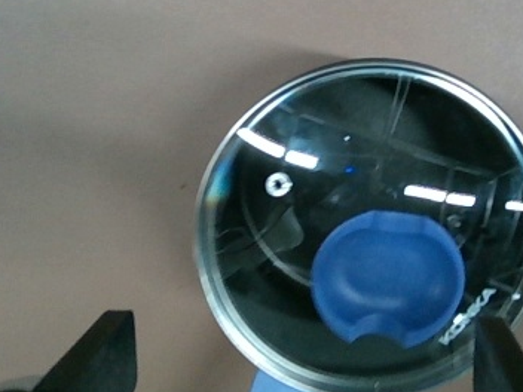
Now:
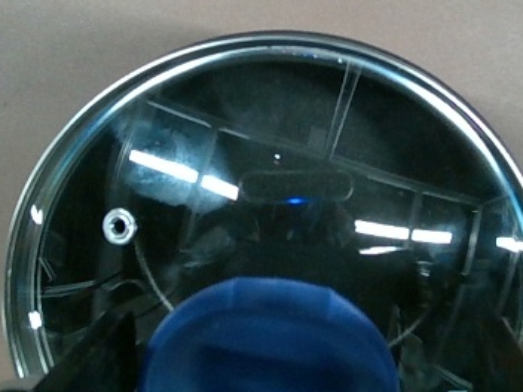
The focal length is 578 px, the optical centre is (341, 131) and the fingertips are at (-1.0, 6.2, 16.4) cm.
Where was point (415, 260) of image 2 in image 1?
[449, 216]
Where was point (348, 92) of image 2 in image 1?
[402, 94]
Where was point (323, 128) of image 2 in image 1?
[382, 119]
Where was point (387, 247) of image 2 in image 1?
[430, 206]
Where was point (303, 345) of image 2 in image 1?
[408, 250]
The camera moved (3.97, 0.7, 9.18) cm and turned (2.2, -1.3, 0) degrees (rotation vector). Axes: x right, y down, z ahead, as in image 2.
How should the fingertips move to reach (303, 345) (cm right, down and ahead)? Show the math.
Match in image 1: (408, 250)
Lens distortion: small
Corrected for the turn = (408, 250) rotated by (-2.2, 1.3, 0) degrees = (422, 274)
Shift in x = 422 - 303 = 119 px
Pixels from centre = 422 - 341 = 81 px
Depth = (focal length * move right - pixels from centre * move ahead) / shift = (578 * 3.97 - 81 * 9.18) / 119 = (2294.66 - 743.58) / 119 = 1551.08 / 119 = 13.0 cm
Right of the camera = (x - centre x) * depth / focal length = (303 - 341) * 13.0 / 578 = -0.9 cm
Down from the camera = (y - centre y) * depth / focal length = (345 - 131) * 13.0 / 578 = 4.8 cm
Offset = (right, down, depth) - fingertips = (-0.9, 4.8, 13.0) - (-1.0, 6.2, 16.4) = (0.1, -1.4, -3.4) cm
Would the fingertips close on that exact spot? maybe
